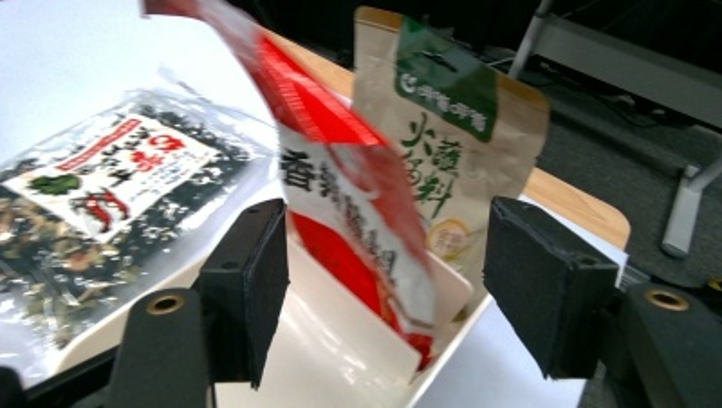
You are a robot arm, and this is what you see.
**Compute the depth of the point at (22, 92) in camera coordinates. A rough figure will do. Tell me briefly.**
About 391 millimetres from the camera.

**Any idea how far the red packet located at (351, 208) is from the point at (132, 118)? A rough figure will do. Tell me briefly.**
About 273 millimetres apart.

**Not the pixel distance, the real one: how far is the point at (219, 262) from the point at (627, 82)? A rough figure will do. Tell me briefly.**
Straight line: 1724 millimetres.

